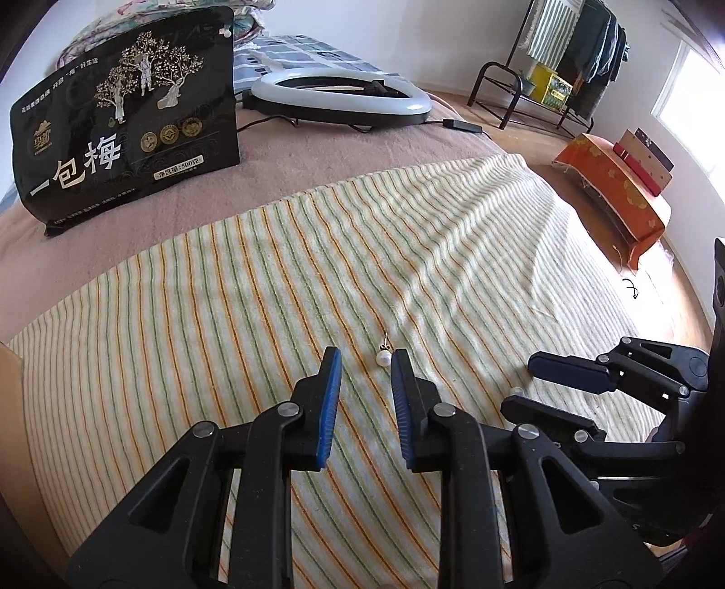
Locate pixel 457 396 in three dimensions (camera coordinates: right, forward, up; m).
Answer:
(0.050, 0.136, -0.059)

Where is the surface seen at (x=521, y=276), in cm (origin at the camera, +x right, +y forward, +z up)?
(12.4, 19.4, 0.7)

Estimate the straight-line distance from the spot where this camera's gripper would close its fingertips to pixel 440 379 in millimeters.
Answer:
45

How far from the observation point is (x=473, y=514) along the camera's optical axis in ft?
0.13

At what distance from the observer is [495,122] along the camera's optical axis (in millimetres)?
1399

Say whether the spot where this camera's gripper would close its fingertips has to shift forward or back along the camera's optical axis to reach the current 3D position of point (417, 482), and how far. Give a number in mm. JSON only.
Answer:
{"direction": "back", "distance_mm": 22}

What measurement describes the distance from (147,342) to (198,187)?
0.14m

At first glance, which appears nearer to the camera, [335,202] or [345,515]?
[345,515]

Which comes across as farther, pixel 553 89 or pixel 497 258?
pixel 553 89

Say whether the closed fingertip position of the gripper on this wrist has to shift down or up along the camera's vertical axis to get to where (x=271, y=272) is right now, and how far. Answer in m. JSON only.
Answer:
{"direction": "up", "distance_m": 0.042}

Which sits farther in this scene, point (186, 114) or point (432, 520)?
point (186, 114)

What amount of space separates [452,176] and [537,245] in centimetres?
10.6

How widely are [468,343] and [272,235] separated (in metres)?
0.14

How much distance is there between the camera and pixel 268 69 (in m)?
0.46

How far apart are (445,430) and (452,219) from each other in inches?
6.82

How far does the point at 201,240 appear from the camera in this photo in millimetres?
159

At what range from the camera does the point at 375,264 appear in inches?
6.84

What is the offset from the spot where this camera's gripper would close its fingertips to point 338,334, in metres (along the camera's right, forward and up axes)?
(-0.013, 0.014, 0.009)

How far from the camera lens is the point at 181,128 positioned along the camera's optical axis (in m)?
0.16

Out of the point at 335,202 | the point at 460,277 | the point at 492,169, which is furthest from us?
the point at 492,169

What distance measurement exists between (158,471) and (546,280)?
0.26 metres

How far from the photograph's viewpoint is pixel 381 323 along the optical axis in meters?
0.15

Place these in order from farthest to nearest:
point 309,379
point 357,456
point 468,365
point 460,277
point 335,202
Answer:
point 335,202
point 460,277
point 468,365
point 357,456
point 309,379

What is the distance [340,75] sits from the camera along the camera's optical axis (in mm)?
380

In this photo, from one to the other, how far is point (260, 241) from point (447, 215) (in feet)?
0.47

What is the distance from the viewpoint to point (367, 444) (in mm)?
116

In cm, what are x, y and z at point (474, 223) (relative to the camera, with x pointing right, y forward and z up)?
(9.1, 21.4, 5.2)
